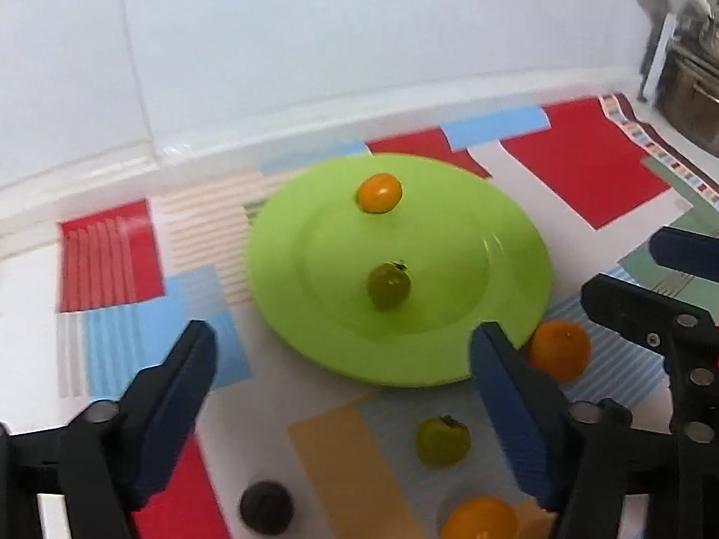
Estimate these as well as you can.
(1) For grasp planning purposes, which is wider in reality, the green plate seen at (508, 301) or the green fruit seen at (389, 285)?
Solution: The green plate
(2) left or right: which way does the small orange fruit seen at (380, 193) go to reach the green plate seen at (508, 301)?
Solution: Right
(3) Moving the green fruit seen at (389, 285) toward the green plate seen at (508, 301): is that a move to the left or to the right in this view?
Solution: Right
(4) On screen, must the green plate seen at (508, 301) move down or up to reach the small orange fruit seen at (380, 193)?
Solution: Up
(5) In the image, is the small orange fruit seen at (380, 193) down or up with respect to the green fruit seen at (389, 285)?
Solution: Up
